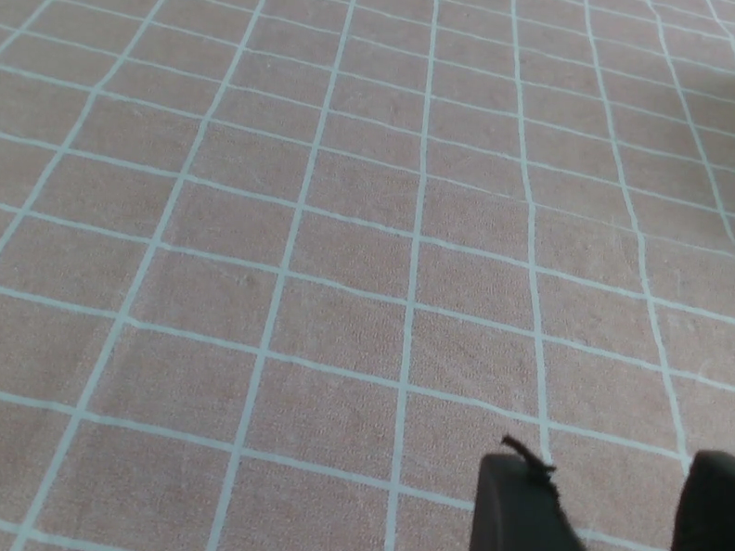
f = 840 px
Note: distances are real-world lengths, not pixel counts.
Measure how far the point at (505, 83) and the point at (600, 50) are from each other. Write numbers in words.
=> Four inches
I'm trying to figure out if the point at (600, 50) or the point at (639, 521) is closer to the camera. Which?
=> The point at (639, 521)
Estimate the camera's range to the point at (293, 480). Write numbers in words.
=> Nine inches
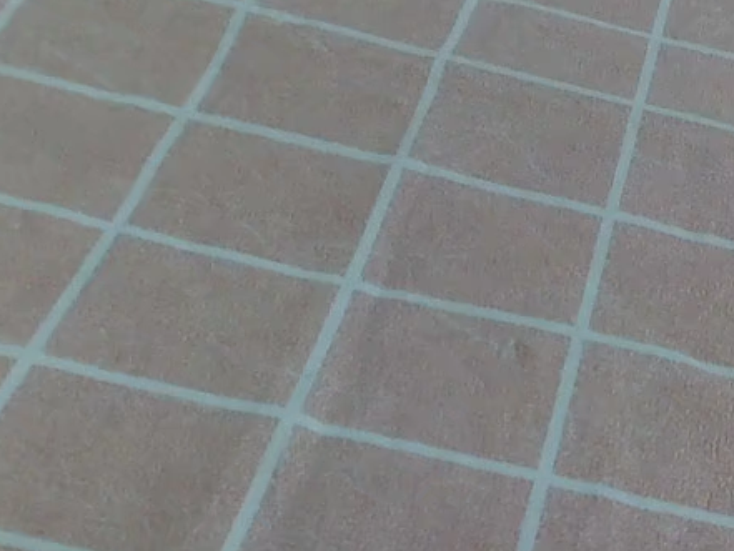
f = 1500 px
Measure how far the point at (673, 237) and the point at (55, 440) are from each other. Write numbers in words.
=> Six inches
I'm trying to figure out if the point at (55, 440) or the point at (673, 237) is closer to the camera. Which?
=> The point at (55, 440)
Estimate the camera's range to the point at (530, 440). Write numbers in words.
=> Eleven inches
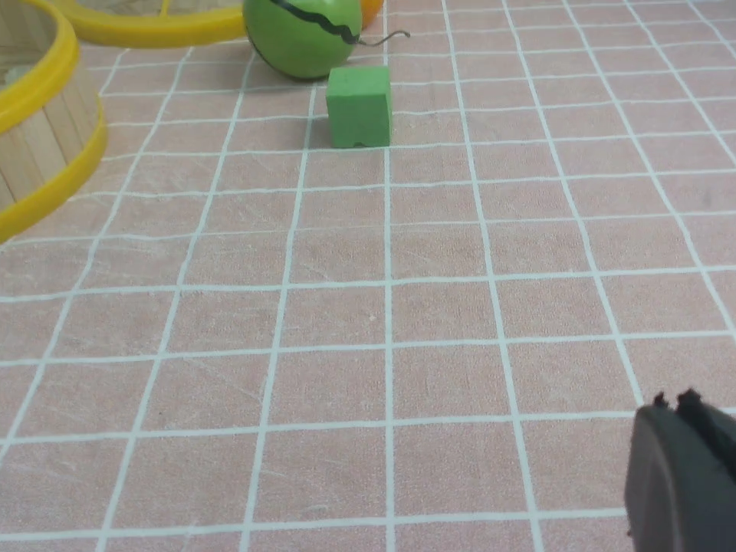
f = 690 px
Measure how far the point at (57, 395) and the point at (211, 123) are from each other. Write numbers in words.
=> Eight inches
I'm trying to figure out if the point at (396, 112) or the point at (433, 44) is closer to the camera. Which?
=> The point at (396, 112)
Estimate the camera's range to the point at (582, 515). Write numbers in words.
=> Nine inches
